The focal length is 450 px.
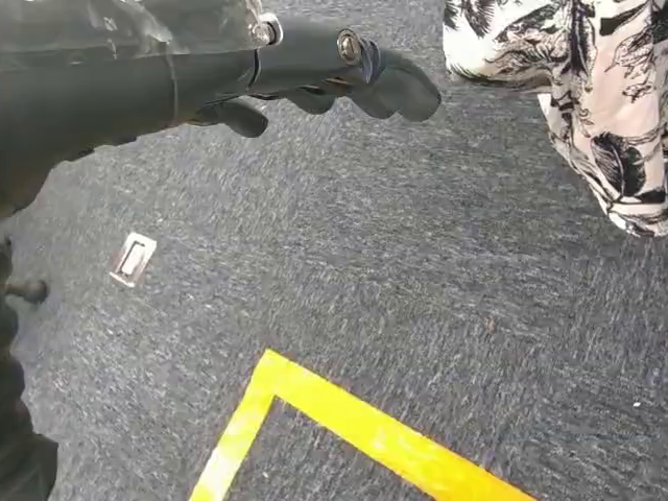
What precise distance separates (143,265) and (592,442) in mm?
913

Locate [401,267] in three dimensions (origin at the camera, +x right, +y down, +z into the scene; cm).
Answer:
(10.0, 2.6, 67.0)

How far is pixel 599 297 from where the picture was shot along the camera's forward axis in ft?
1.691

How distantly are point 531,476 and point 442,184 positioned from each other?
0.404 metres

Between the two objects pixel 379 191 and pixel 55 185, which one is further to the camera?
pixel 55 185

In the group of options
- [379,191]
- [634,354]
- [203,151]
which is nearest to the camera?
[634,354]

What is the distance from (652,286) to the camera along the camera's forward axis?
49.2 centimetres

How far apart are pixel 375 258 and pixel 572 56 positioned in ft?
1.446

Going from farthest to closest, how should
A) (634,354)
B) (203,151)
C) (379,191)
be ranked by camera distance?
(203,151), (379,191), (634,354)

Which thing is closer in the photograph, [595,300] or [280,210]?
[595,300]

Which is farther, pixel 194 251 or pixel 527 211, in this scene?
pixel 194 251

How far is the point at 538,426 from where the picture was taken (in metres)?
0.501

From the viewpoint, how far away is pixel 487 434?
1.727 feet

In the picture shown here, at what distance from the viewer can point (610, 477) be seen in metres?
0.451

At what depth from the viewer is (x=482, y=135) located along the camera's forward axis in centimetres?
67.8

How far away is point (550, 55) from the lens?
0.961ft

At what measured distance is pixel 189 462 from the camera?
0.749m

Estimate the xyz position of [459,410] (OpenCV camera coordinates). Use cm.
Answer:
(15.5, 19.8, 55.3)

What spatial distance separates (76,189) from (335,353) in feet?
3.556

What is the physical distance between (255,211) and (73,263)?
63.6 centimetres

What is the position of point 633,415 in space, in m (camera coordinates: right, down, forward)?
(0.309, 0.171, 0.460)

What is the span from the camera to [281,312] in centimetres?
75.8

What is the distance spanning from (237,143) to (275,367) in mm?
520
